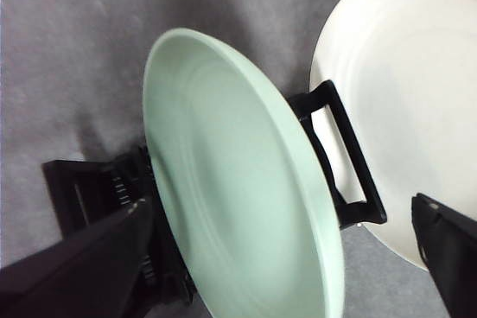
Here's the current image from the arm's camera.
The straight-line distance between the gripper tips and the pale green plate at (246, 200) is 11.3 centimetres.
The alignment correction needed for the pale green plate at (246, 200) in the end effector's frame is 2.2 centimetres left and 5.4 centimetres down.
